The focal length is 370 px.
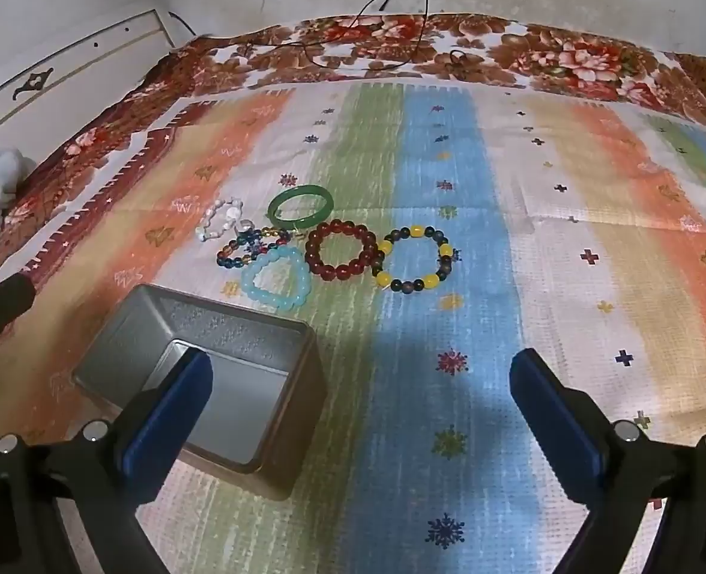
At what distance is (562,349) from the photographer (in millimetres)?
249

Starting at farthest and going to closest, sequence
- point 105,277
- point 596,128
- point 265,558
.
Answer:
point 596,128
point 105,277
point 265,558

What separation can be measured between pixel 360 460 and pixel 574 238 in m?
0.29

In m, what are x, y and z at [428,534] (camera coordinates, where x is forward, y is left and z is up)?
(0.175, -0.041, -0.144)

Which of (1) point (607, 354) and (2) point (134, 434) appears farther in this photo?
(1) point (607, 354)

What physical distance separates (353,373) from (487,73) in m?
0.74

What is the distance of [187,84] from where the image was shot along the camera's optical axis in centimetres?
78.7

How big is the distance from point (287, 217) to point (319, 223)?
0.04 m

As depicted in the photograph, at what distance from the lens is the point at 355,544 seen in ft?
0.58

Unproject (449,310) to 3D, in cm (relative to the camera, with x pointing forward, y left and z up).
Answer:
(28.9, -7.7, -2.0)

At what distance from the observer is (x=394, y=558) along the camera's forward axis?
16.7 cm

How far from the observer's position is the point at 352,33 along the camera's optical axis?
0.87 meters

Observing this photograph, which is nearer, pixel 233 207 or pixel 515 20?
pixel 233 207

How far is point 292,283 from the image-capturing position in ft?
1.07

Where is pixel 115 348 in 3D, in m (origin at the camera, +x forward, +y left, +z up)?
(0.222, 0.170, -0.048)

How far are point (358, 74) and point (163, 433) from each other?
0.80m

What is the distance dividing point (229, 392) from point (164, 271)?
168mm

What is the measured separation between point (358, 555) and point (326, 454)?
0.233ft

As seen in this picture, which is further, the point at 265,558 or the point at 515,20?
the point at 515,20

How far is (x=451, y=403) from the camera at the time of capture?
0.23 m

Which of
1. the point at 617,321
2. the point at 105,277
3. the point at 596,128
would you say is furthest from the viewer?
the point at 596,128

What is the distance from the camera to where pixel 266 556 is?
17.3cm

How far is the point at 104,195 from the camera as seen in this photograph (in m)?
0.48
